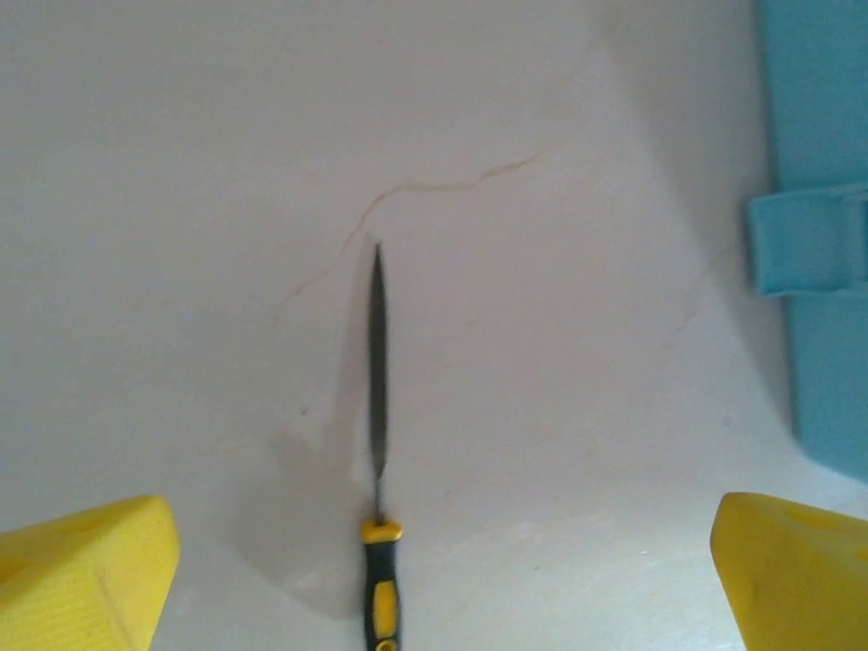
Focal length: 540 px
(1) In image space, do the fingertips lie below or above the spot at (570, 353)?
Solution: Below
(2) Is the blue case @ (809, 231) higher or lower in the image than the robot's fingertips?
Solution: Higher
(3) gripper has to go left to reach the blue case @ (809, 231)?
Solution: No
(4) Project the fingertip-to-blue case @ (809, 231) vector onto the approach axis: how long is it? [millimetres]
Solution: 160
